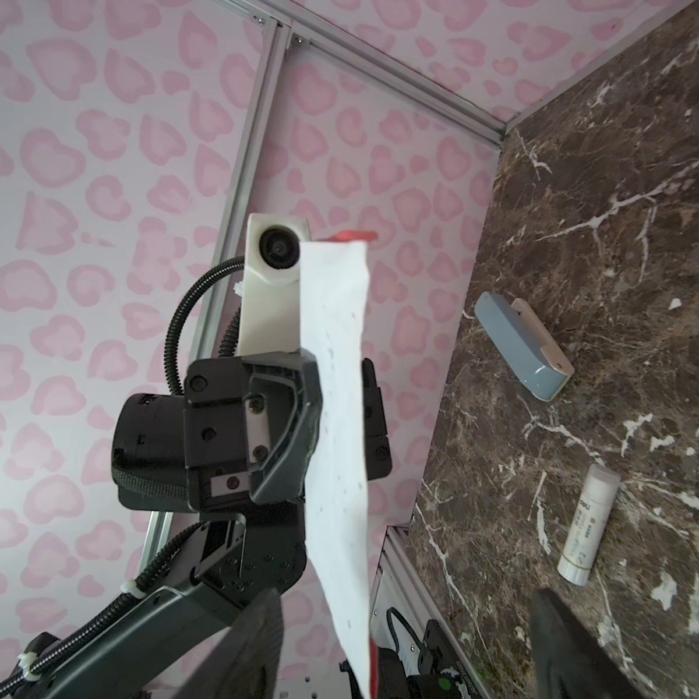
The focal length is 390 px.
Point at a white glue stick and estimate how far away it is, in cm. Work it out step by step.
Pixel: (602, 484)
Edges: (569, 581), (606, 469)
Apparent size = √((606 − 569)² + (581 − 469)²) = 118 px
Actual size ≈ 9.8 cm
Depth = focal length × actual size ÷ apparent size = 390 × 9.8 ÷ 118 = 32.4 cm
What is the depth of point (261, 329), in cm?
20.4
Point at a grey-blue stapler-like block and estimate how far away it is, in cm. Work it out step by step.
Pixel: (532, 353)
Edges: (488, 292), (559, 391)
Apparent size = √((559 − 488)² + (391 − 292)²) = 122 px
Actual size ≈ 14.2 cm
Depth = focal length × actual size ÷ apparent size = 390 × 14.2 ÷ 122 = 45.4 cm
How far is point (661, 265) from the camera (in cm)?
35.3
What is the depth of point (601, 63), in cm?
48.8
